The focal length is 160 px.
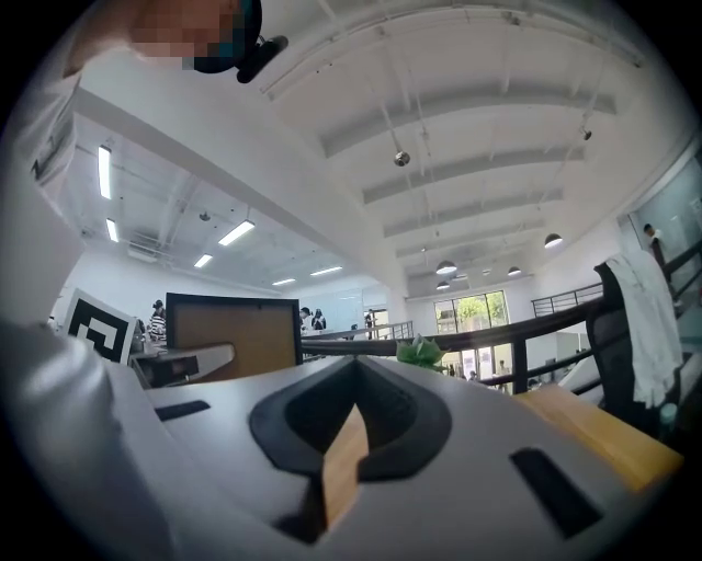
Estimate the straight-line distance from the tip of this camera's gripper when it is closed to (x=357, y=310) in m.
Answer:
5.193

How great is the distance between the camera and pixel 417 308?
5.809 metres

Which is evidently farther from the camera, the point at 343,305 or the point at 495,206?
the point at 343,305

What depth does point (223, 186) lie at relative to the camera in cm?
104.4

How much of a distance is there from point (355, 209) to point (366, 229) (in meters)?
0.517

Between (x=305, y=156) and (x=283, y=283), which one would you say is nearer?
(x=305, y=156)

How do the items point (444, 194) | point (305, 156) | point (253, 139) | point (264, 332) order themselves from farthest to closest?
point (444, 194) > point (305, 156) > point (253, 139) > point (264, 332)

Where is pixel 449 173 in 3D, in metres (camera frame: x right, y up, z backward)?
(1.812, 1.989, -2.698)

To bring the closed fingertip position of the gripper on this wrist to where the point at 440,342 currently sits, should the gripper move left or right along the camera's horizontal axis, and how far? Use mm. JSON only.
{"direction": "right", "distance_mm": 357}

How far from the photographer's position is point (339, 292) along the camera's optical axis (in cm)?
551.8

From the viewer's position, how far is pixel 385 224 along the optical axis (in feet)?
14.158

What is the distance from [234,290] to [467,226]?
308.75 inches

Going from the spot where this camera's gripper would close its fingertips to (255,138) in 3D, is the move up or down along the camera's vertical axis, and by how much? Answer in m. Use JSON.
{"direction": "up", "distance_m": 1.348}

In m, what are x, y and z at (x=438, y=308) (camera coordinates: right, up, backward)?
(2.936, -1.196, -5.547)

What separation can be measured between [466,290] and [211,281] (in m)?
8.793

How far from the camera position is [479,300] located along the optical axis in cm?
510.0

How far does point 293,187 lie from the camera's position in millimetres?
1603

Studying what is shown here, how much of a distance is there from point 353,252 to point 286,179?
150.1 cm

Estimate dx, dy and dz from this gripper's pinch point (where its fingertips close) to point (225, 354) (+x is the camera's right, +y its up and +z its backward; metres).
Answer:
(-0.147, -0.040, -0.047)

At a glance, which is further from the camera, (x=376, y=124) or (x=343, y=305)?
(x=343, y=305)

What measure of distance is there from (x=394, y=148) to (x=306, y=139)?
139.2 centimetres

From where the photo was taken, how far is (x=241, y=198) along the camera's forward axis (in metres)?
1.216

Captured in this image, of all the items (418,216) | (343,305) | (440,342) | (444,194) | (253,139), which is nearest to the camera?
(440,342)

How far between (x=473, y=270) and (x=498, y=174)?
3704 millimetres

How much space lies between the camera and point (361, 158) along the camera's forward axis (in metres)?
2.470

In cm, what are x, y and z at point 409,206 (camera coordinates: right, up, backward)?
(126.4, 163.5, -367.7)

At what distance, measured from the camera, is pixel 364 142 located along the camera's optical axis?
2.109 metres
